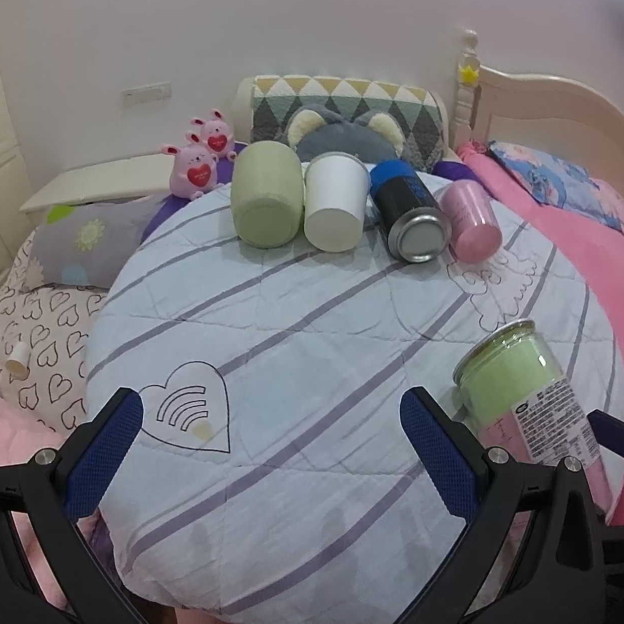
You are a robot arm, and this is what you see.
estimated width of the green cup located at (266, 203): 3 inches.
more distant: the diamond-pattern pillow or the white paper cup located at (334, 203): The diamond-pattern pillow.
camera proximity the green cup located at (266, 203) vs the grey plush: The green cup.
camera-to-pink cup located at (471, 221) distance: 9 inches.
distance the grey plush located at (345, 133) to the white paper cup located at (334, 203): 27 inches.
